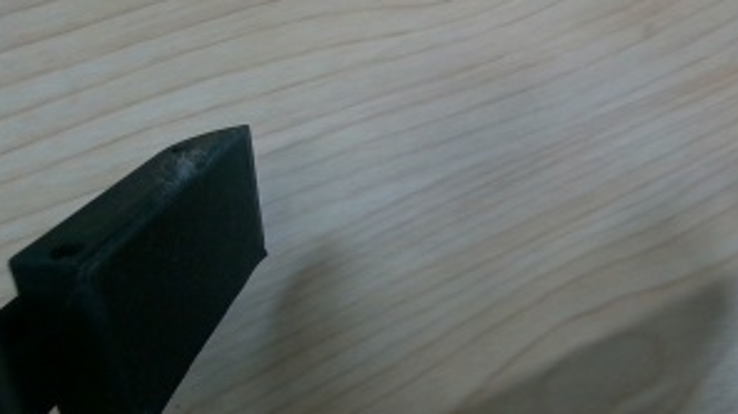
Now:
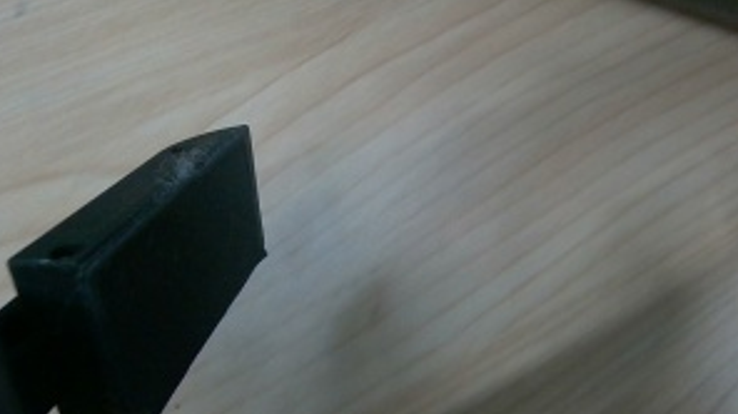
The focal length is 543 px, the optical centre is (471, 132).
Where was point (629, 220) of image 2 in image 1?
out of view
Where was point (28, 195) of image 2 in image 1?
out of view
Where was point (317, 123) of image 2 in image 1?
out of view
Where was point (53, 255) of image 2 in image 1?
on the gripper
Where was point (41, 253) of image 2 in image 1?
on the gripper
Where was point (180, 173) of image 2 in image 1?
on the gripper
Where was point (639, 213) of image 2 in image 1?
out of view
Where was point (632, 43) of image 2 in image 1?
out of view
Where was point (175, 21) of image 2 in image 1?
out of view
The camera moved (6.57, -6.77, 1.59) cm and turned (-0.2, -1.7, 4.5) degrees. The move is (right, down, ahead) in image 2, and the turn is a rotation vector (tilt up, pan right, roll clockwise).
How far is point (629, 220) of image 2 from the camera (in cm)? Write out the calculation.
Match in image 1: out of view, so can't triangulate
Depth ≈ 12.2 cm
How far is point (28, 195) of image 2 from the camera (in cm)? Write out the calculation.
Match in image 1: out of view, so can't triangulate
Depth ≈ 13.1 cm
